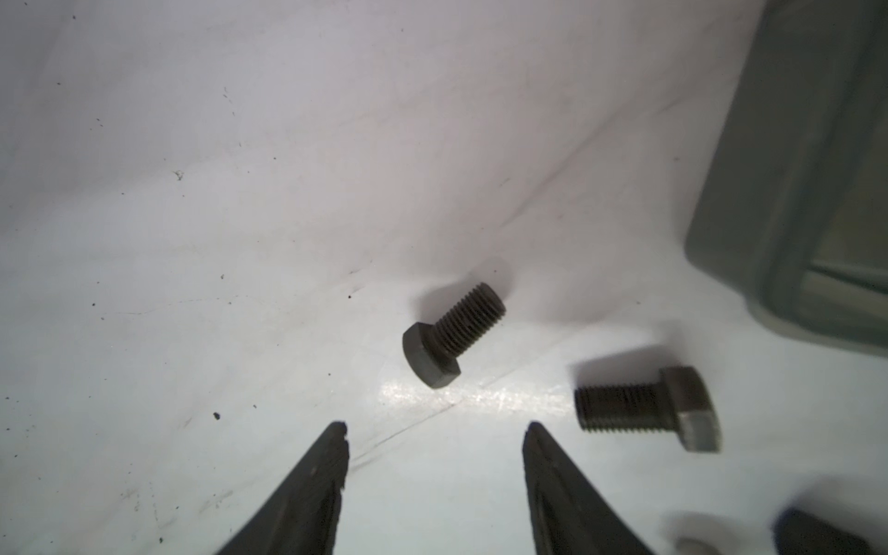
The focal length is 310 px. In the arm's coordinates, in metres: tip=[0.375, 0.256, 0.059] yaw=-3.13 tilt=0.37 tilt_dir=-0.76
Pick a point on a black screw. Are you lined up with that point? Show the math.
Black screw: at (436, 343)
Spot straight below the gripper: (464, 366)
Gap right in the image ~ -0.008 m
Gap up in the image ~ 0.016 m
Image right, in the arm's axes = (cos(yaw), sin(yaw)) = (cos(-3.13), sin(-3.13)) = (-1.000, -0.012)
Image up, in the arm's axes = (-sin(yaw), cos(yaw)) = (0.012, -1.000)
Move = gap right * image right + gap up * image up = -0.008 * (-1.000, -0.012) + 0.016 * (0.012, -1.000) = (0.008, -0.016) m
Goal = tip + move = (0.375, 0.256) + (0.008, -0.016) = (0.383, 0.240) m
Distance to move = sqrt(0.008**2 + (-0.016)**2) = 0.018 m
Lined up (within 0.02 m)? 0.018 < 0.02, so yes
